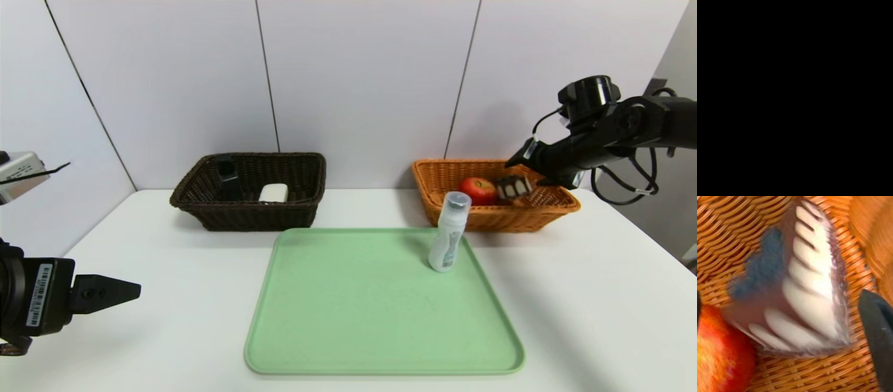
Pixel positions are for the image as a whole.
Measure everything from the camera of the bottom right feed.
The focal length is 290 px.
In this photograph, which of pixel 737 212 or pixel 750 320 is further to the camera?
pixel 737 212

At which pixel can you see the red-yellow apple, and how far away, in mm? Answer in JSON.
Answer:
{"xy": [721, 359], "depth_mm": 160}

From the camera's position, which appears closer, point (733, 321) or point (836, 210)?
point (733, 321)

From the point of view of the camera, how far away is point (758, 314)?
0.15 meters

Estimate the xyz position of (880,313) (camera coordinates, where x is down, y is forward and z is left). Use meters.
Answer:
(0.008, 0.110, -0.031)

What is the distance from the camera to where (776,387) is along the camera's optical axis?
0.22 metres

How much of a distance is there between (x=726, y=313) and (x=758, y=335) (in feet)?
0.09

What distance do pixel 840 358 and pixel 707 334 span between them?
101mm

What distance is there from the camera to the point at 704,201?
17.3 centimetres

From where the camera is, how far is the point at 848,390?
0.671 ft

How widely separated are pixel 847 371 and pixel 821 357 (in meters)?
0.02

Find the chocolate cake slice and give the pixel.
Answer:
(803,297)

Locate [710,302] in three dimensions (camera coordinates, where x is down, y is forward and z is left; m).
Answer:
(0.008, 0.240, 0.073)

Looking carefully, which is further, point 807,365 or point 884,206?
point 807,365

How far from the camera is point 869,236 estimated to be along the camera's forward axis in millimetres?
186

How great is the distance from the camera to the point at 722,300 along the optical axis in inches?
9.30

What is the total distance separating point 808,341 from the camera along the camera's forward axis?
149 mm

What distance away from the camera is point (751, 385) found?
0.731ft

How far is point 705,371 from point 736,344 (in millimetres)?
25
